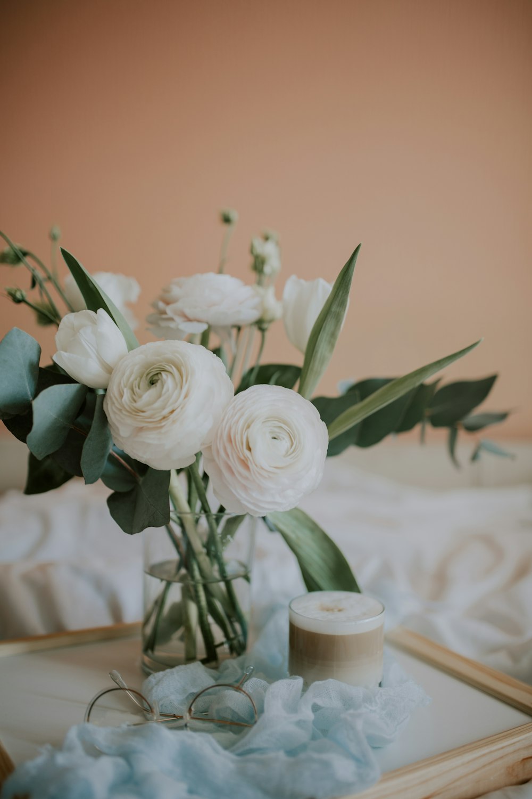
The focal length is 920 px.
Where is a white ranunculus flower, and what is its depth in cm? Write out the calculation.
Location: (265, 450)
Edge pixels: (232, 511), (299, 394)
Apparent size = sqrt((299 - 232)**2 + (511 - 394)**2) = 135 px
Real size ~ 9.4 cm
Depth = focal length * real size / apparent size = 920 * 9.4 / 135 = 64.1 cm
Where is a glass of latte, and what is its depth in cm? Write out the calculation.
Location: (337, 637)
Edge pixels: (289, 617), (382, 658)
Apparent size = sqrt((382 - 289)**2 + (658 - 617)**2) = 102 px
Real size ~ 7.9 cm
Depth = focal length * real size / apparent size = 920 * 7.9 / 102 = 71.3 cm
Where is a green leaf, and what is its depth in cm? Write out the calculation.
Location: (327, 329)
Edge pixels: (303, 394), (359, 244)
Apparent size = sqrt((359 - 303)**2 + (394 - 244)**2) = 160 px
Real size ~ 12.8 cm
Depth = focal length * real size / apparent size = 920 * 12.8 / 160 = 73.6 cm
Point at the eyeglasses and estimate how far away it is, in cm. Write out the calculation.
Location: (164, 717)
Edge pixels: (85, 710), (255, 704)
Apparent size = sqrt((255 - 85)**2 + (710 - 704)**2) = 170 px
Real size ~ 13.3 cm
Depth = focal length * real size / apparent size = 920 * 13.3 / 170 = 72.0 cm
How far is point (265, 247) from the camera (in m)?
0.826
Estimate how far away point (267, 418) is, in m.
0.650
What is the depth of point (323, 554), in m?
0.807
